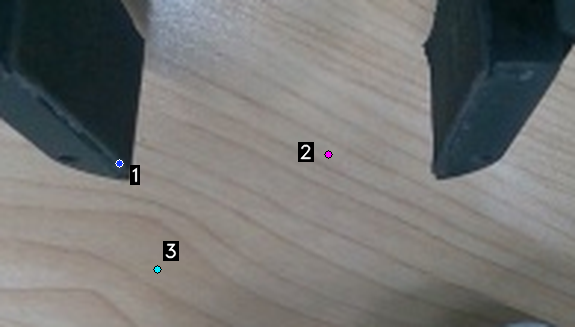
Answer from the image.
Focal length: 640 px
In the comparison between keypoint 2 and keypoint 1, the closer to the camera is keypoint 1.
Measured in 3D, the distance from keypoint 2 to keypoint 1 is 5 cm.
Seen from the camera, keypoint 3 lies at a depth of 15 cm.
